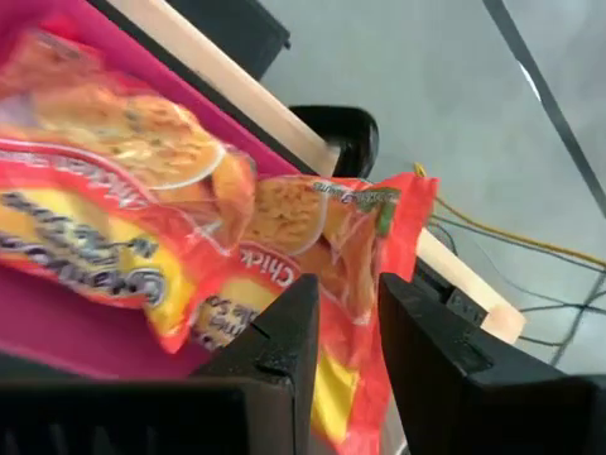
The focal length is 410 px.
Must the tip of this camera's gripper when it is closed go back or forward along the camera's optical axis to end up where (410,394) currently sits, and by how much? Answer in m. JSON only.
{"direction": "back", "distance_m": 0.028}

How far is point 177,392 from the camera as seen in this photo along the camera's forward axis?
0.115 feet

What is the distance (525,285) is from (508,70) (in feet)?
2.785

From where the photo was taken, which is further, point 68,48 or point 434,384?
point 68,48

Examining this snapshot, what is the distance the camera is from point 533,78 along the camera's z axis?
1408 mm

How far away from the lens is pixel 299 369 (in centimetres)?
6.6

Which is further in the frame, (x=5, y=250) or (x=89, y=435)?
(x=5, y=250)

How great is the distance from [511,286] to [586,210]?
0.513 m

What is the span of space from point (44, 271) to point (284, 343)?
164 mm

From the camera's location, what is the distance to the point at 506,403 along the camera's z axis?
48 millimetres

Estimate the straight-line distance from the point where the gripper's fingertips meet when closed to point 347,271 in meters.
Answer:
0.065

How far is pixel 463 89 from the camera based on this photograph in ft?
4.145

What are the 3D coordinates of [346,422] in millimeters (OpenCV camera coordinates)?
(18, 80, 169)

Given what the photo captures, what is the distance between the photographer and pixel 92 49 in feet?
0.562

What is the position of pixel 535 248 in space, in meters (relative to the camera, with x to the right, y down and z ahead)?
(0.941, 0.084, 1.623)

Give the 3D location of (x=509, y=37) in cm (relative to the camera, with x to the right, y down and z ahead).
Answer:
(67.4, -62.0, 130.6)

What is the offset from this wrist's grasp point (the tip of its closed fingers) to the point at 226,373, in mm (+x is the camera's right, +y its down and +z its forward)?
(-26, 3, -49)

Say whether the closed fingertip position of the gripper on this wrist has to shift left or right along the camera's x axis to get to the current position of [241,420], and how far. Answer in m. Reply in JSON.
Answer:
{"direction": "left", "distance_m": 0.020}

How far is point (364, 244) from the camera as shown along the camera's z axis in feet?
0.553

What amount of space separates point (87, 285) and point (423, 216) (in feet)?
0.493

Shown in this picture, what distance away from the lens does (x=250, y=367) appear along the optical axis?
6.2 cm

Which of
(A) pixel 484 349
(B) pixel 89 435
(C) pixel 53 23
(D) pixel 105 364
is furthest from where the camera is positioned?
(D) pixel 105 364

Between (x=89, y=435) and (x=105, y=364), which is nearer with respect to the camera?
(x=89, y=435)

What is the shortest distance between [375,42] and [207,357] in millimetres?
1063

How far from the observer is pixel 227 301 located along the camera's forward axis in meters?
0.201

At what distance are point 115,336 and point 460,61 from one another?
51.04 inches

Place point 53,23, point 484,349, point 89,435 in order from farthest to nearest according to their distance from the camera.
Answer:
point 53,23
point 484,349
point 89,435
